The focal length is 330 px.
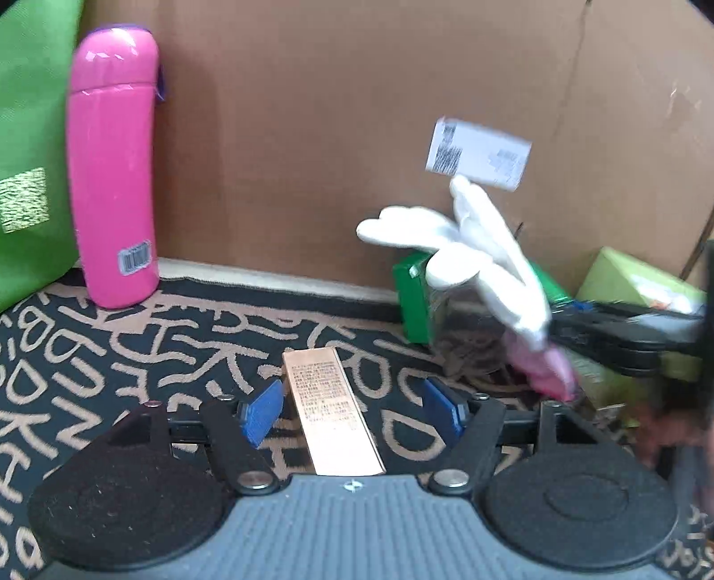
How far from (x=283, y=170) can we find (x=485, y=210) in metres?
0.145

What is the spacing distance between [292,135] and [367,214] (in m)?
0.083

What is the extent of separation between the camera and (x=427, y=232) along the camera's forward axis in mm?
220

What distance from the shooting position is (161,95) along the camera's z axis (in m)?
0.182

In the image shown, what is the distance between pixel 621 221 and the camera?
23.4 cm

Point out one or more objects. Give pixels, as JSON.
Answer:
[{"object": "copper box", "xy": [328, 411]}]

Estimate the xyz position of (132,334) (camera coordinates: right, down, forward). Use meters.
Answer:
(-0.150, 0.024, 0.190)

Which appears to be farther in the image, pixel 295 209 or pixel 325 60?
pixel 295 209

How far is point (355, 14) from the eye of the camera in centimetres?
15.8

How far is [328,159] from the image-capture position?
22.5cm

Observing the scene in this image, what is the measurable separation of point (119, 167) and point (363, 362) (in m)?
0.211

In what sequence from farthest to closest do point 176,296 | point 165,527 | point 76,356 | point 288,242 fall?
point 288,242 → point 176,296 → point 76,356 → point 165,527

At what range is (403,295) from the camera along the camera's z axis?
228 millimetres

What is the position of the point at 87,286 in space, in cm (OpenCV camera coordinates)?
(-20.7, -1.0, 19.7)

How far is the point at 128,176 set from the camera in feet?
0.564

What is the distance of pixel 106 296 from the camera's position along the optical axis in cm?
19.6

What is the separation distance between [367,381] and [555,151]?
22.5cm

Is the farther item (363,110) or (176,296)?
(176,296)
